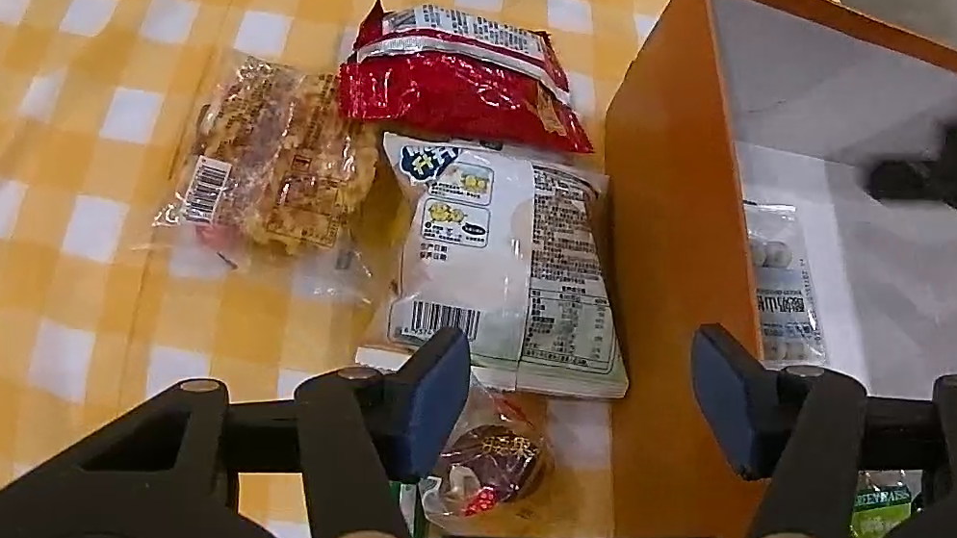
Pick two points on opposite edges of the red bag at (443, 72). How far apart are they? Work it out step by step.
True span ~ 11.6 cm
Edges: (348, 55), (571, 96)
Apparent span = sqrt((571 - 348)**2 + (96 - 55)**2) = 227 px
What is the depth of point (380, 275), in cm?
29.2
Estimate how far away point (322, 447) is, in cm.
7.8
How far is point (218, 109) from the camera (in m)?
0.287
